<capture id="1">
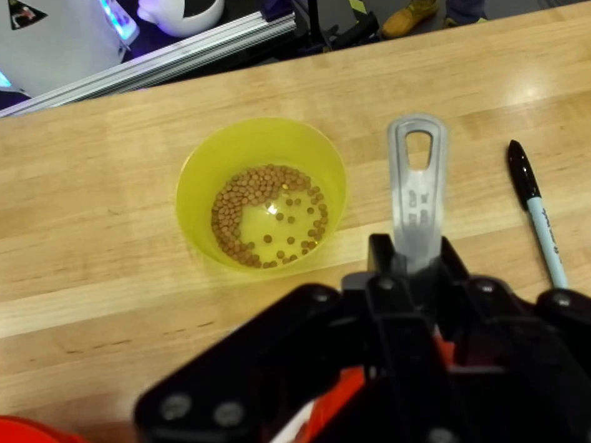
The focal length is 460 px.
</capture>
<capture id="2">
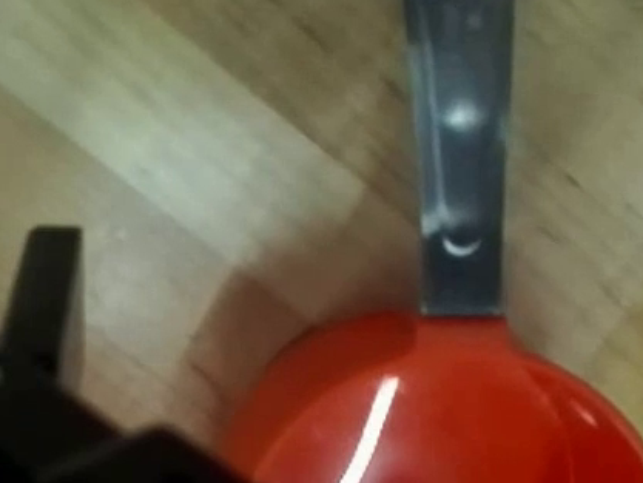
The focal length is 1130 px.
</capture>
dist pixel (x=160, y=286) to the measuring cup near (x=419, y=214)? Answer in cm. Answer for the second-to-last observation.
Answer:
24.6 centimeters
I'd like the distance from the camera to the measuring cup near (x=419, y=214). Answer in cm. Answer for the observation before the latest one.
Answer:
14.5 centimeters
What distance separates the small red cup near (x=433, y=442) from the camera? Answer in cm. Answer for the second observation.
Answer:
21.8 centimeters
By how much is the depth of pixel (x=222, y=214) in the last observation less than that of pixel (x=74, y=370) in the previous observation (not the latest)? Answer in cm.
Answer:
12.5 centimeters
